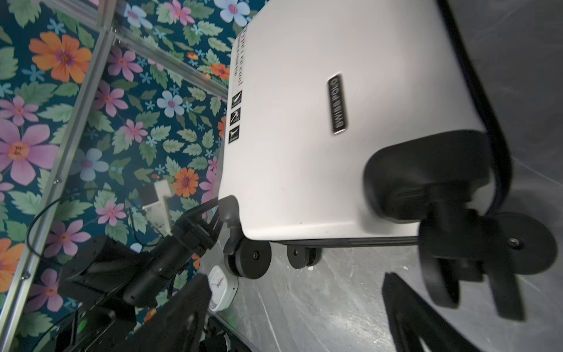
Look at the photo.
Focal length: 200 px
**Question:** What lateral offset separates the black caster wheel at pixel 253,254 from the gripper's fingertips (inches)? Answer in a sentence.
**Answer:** Relative to the jaws, the side-to-side position of the black caster wheel at pixel 253,254 is 2.1 inches left.

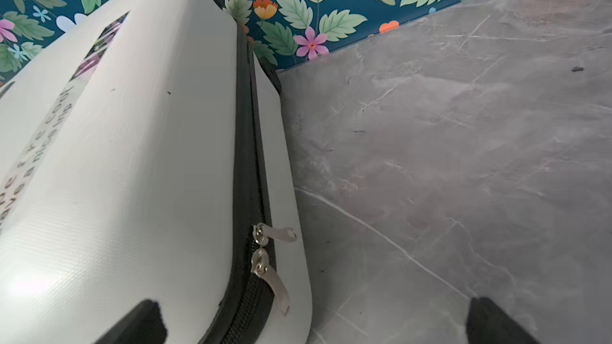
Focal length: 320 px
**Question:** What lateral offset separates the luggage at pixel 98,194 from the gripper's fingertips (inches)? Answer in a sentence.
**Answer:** Relative to the jaws, the side-to-side position of the luggage at pixel 98,194 is 3.6 inches left.

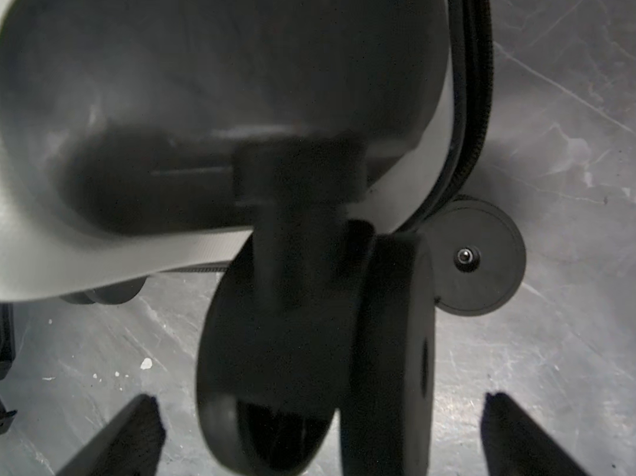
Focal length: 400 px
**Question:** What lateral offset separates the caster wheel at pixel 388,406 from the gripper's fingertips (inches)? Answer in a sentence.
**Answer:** Relative to the jaws, the side-to-side position of the caster wheel at pixel 388,406 is 0.5 inches right.

